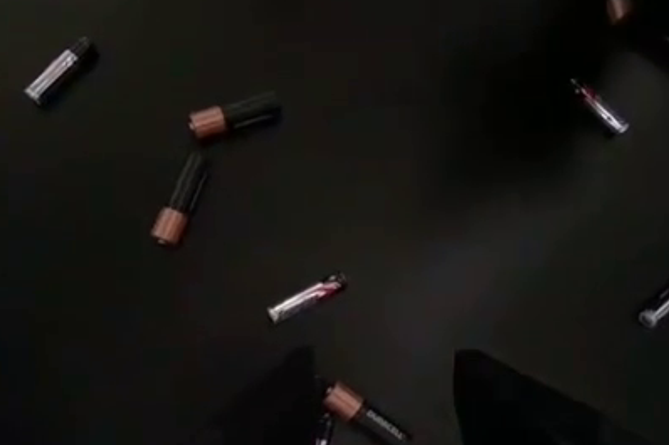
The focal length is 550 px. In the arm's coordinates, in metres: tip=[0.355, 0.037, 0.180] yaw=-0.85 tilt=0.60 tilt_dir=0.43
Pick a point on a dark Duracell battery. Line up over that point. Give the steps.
Dark Duracell battery: pixel (343, 402)
Where the gripper would land: (291, 390)
Gap right in the image: about 0.024 m
Gap up in the image: about -0.006 m
Image right, in the arm's axes = (cos(yaw), sin(yaw)) = (cos(-0.85), sin(-0.85)) = (0.660, -0.751)
Image up, in the arm's axes = (-sin(yaw), cos(yaw)) = (0.751, 0.660)
Move = gap right * image right + gap up * image up = 0.024 * (0.660, -0.751) + (-0.006) * (0.751, 0.660) = (0.011, -0.022) m
Target = tip + move = (0.355, 0.037) + (0.011, -0.022) = (0.366, 0.015) m
Length of the move = sqrt(0.011^2 + (-0.022)^2) = 0.025 m
Lined up before moving (within 0.02 m)? 0.025 >= 0.02, so no
